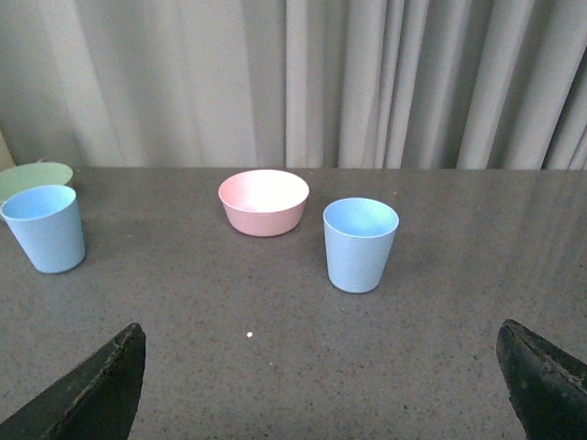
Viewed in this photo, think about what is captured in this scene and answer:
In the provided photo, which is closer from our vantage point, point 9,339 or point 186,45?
point 9,339

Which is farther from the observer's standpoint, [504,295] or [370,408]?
[504,295]

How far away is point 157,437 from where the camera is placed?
0.317 m

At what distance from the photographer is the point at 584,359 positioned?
1.282 ft

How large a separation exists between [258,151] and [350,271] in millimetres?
361

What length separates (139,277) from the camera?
0.485m

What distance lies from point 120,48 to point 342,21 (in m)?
0.339

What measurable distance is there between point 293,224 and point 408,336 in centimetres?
22.2

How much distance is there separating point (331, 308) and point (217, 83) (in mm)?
416

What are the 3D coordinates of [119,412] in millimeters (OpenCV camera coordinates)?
(-35, 39, 83)

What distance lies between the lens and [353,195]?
659mm

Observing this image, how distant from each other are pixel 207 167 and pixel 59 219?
1.109 feet

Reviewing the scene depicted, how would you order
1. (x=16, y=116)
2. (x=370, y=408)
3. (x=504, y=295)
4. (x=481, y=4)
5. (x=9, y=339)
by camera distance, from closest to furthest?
1. (x=370, y=408)
2. (x=9, y=339)
3. (x=504, y=295)
4. (x=481, y=4)
5. (x=16, y=116)

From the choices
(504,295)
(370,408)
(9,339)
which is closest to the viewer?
(370,408)

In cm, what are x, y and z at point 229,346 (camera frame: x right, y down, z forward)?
(-6.1, 12.0, 39.6)

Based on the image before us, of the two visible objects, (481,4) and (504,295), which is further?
(481,4)

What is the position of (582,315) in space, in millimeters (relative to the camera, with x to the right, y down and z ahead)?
(300, 100, 441)

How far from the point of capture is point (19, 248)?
531 millimetres

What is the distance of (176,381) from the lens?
361 mm

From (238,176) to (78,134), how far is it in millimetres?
320

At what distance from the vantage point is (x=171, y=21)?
2.083 feet

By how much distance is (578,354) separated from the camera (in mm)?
396

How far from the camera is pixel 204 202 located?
637 mm
